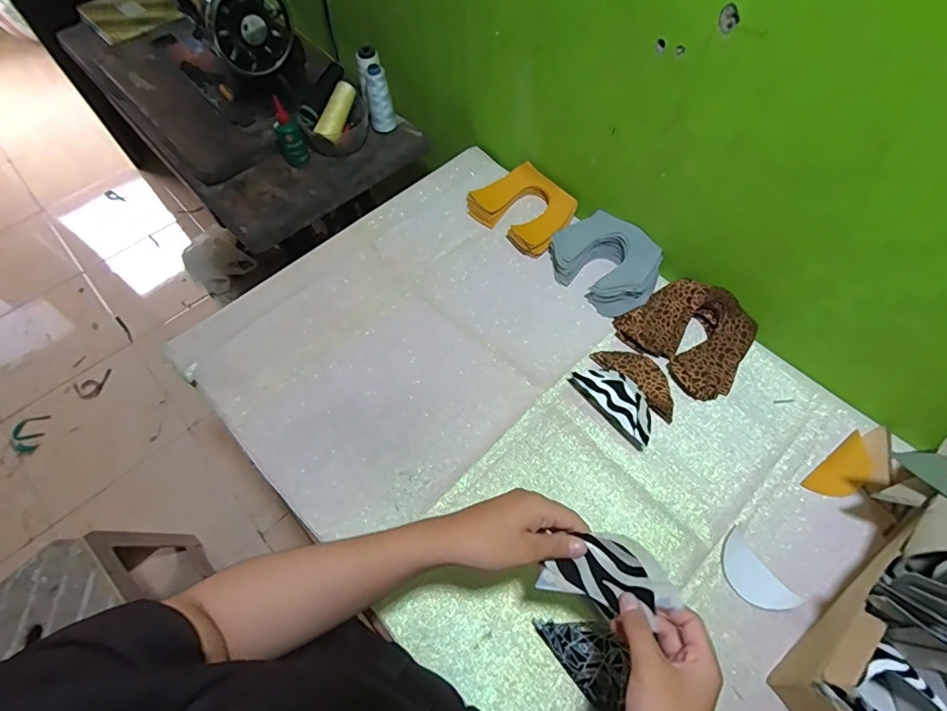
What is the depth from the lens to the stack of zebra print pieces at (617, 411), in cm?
62.1
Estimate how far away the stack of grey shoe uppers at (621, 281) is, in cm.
72.5
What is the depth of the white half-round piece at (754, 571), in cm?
52.7
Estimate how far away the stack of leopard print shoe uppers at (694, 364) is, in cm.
66.2
